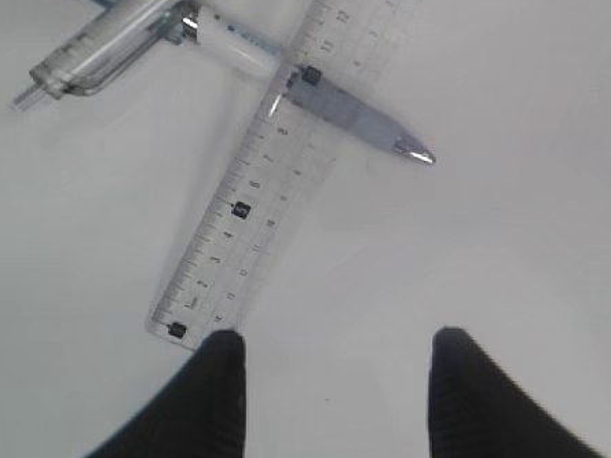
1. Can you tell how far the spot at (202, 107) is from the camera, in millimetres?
220 mm
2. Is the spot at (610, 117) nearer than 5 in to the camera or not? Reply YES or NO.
NO
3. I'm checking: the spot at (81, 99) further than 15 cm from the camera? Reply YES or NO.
YES
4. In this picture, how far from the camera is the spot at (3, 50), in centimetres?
21.2 cm
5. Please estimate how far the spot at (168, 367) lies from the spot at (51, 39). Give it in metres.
0.116 m
